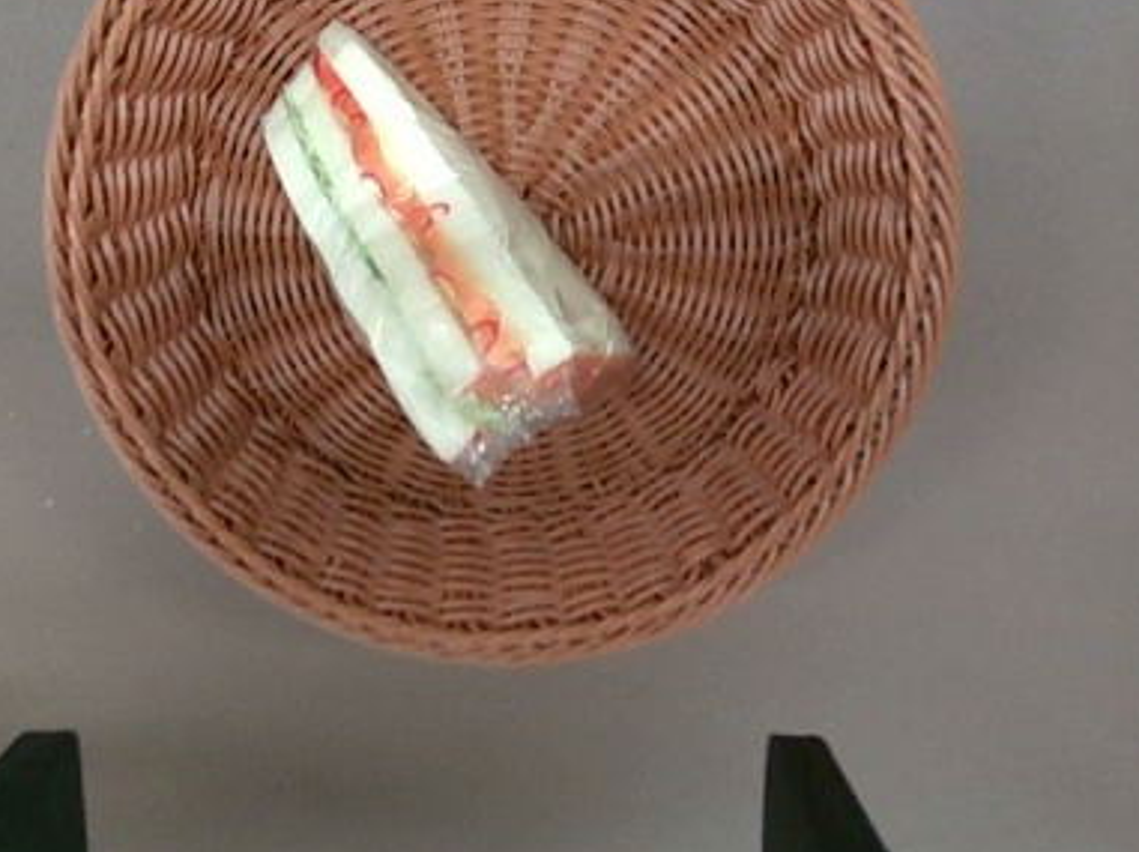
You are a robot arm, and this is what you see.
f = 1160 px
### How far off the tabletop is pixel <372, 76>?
Its height is 56 mm.

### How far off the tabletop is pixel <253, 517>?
It's 43 mm up.

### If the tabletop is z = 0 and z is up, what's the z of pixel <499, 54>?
Its height is 17 mm.

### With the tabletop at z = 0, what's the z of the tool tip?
The drop is 281 mm.

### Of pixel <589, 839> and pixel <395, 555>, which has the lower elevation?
Pixel <589, 839> is lower.

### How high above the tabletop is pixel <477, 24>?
It's 15 mm up.

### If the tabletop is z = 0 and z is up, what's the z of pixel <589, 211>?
It's 17 mm up.

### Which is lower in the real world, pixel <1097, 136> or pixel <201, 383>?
It's pixel <1097, 136>.

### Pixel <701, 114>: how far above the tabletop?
Its height is 17 mm.

